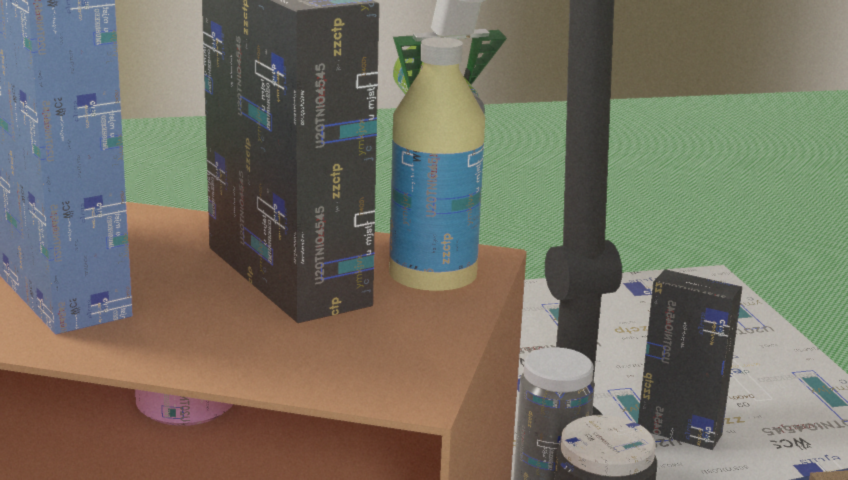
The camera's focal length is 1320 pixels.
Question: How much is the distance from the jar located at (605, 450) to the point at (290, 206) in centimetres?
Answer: Approx. 39 cm.

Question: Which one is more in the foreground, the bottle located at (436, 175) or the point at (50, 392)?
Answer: The bottle located at (436, 175).

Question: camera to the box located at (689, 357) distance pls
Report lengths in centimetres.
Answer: Approx. 131 cm.

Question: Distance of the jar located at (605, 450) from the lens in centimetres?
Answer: Approx. 113 cm.

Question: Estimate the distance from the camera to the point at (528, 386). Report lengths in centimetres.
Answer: Approx. 120 cm.

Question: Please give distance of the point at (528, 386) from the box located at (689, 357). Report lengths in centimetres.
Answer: Approx. 20 cm.

